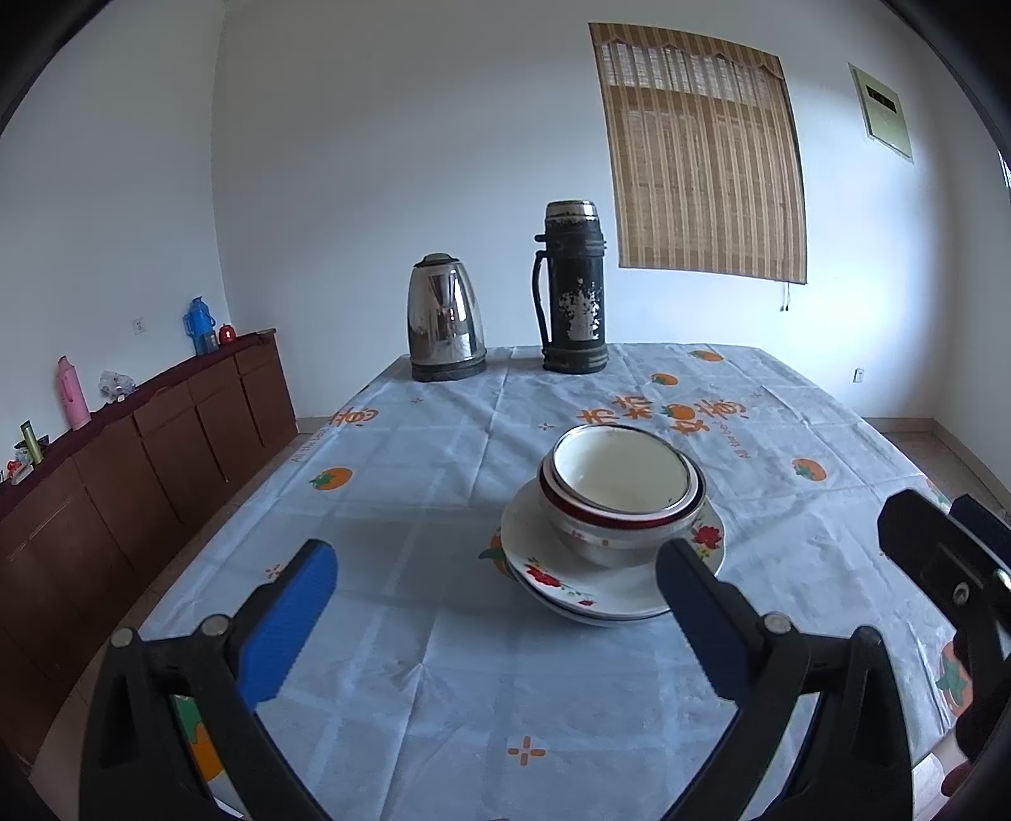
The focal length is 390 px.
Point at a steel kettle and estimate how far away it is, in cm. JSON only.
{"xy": [445, 319], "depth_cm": 72.0}
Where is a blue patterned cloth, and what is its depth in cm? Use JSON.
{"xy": [441, 455], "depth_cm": 48.7}
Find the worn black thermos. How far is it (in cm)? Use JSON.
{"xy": [572, 291], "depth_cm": 66.0}
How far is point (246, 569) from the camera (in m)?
0.310
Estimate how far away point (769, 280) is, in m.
1.631
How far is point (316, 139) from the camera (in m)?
1.612
